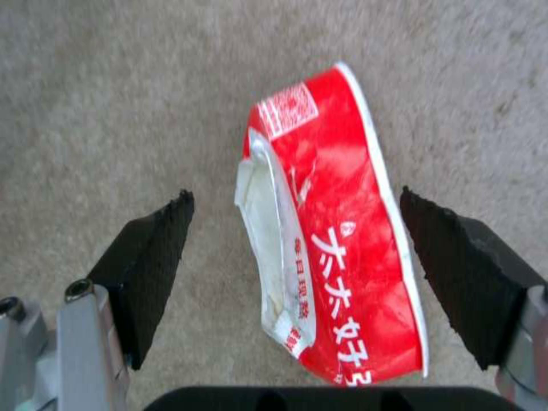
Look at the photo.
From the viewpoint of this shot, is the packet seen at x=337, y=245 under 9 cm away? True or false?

False.

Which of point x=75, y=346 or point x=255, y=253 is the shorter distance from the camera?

Point x=75, y=346.

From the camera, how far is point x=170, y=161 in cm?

22.6 cm.

